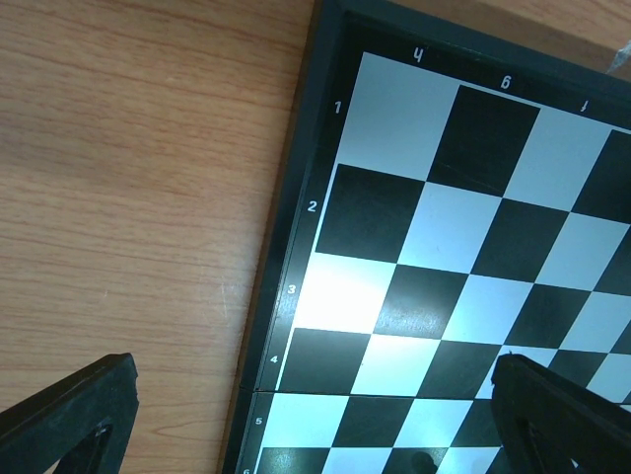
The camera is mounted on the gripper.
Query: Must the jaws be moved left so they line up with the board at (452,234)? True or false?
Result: False.
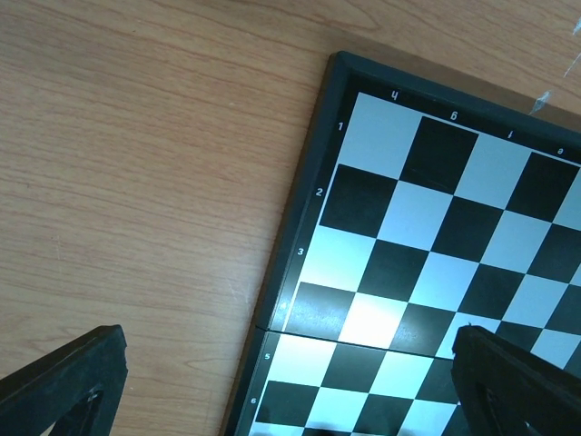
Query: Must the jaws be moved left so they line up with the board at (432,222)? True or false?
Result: False.
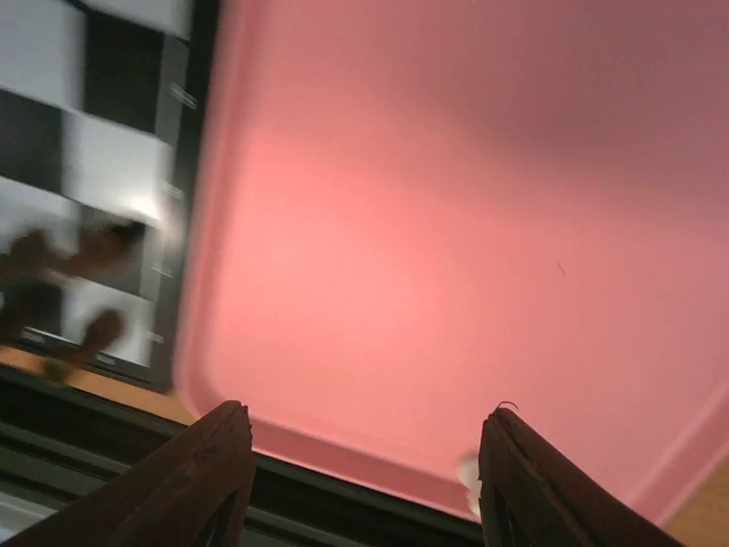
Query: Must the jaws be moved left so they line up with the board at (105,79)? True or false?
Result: True.
